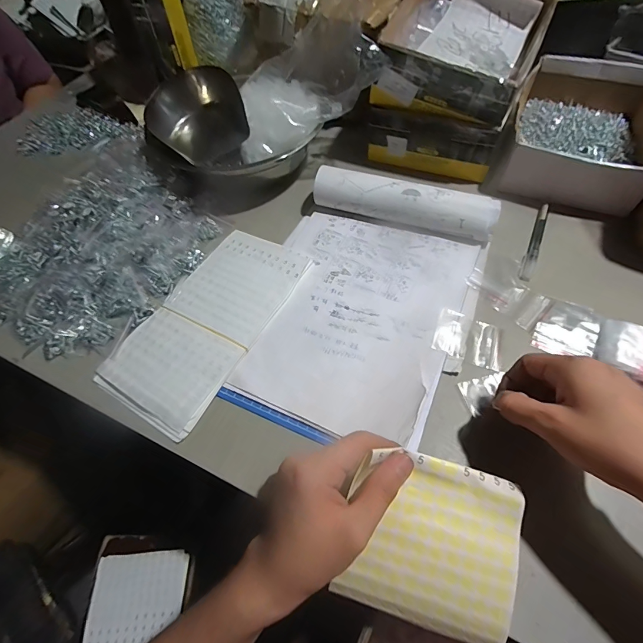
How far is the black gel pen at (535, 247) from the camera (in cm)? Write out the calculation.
Edge pixels: (548, 204), (522, 281)
True span across the view ≈ 9.7 cm
Apparent span = sqrt((548 - 522)^2 + (281 - 204)^2) = 81 px
Focal length ≈ 360 px
Distance = focal length * true span / apparent span = 360 * 9.7 / 81 = 43.1 cm
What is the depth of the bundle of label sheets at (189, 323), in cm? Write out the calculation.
Edge pixels: (261, 239), (135, 413)
True span across the view ≈ 23.7 cm
Apparent span = sqrt((261 - 135)^2 + (413 - 239)^2) = 215 px
Distance = focal length * true span / apparent span = 360 * 23.7 / 215 = 39.7 cm
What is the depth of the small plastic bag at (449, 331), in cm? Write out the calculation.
Edge pixels: (461, 312), (448, 356)
True span across the view ≈ 4.7 cm
Apparent span = sqrt((461 - 448)^2 + (356 - 312)^2) = 46 px
Distance = focal length * true span / apparent span = 360 * 4.7 / 46 = 36.8 cm
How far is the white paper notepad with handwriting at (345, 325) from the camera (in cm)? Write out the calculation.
Edge pixels: (429, 185), (322, 431)
True span across the view ≈ 28.3 cm
Apparent span = sqrt((429 - 322)^2 + (431 - 185)^2) = 268 px
Distance = focal length * true span / apparent span = 360 * 28.3 / 268 = 38.0 cm
